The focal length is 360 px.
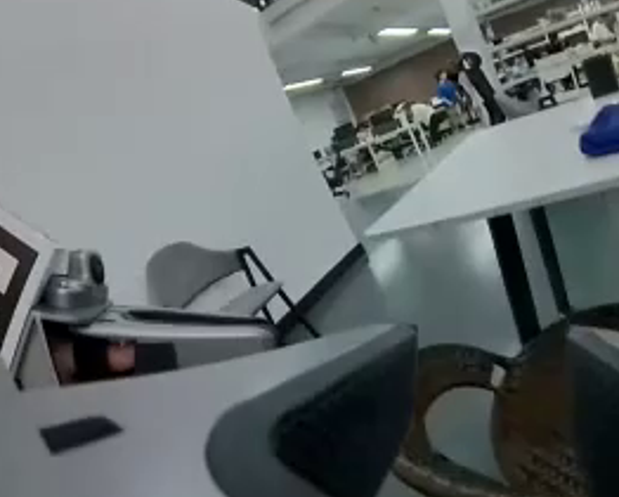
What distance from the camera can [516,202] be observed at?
0.44 metres

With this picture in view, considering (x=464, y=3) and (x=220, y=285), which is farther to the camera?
(x=464, y=3)

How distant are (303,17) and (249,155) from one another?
281.7 cm

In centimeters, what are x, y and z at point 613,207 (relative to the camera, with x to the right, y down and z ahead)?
(153.7, -14.3, 139.6)

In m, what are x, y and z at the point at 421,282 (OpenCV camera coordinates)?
(0.600, 0.206, 1.970)

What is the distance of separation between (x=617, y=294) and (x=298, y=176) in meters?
2.10

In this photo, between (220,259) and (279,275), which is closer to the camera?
(220,259)

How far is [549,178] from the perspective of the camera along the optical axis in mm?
446

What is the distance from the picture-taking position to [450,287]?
1.76 metres

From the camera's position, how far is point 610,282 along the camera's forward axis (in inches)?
41.13

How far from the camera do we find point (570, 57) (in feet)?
7.97

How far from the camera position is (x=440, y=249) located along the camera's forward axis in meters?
2.20

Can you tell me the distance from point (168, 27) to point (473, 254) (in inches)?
86.17

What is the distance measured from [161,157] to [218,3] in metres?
1.18

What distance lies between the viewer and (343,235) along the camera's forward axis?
9.187 feet

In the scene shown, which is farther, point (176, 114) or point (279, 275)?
point (279, 275)

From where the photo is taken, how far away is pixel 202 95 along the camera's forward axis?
2092 mm

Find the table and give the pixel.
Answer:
[525,162]
